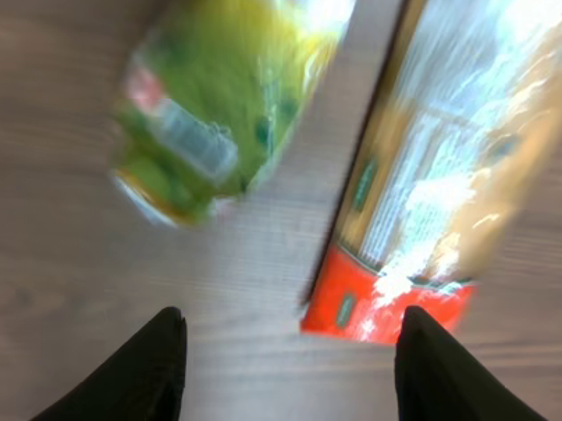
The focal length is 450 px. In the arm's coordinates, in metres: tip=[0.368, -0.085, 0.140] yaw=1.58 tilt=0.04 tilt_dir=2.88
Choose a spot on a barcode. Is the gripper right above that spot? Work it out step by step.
Barcode: at (196, 141)
Going straight down, the gripper lands at: (280, 156)
Error right in the image ~ -0.034 m
Error up in the image ~ 0.006 m
Image right, in the arm's axes = (cos(yaw), sin(yaw)) = (cos(1.58), sin(1.58)) = (-0.009, 1.000)
Image up, in the arm's axes = (-sin(yaw), cos(yaw)) = (-1.000, -0.009)
Move = error right * image right + error up * image up = -0.034 * (-0.009, 1.000) + 0.006 * (-1.000, -0.009) = (-0.006, -0.034) m
Target = tip + move = (0.368, -0.085) + (-0.006, -0.034) = (0.362, -0.119) m
Length of the move = sqrt((-0.006)**2 + (-0.034)**2) = 0.035 m
Lined up (within 0.02 m)? 0.035 >= 0.02, so no
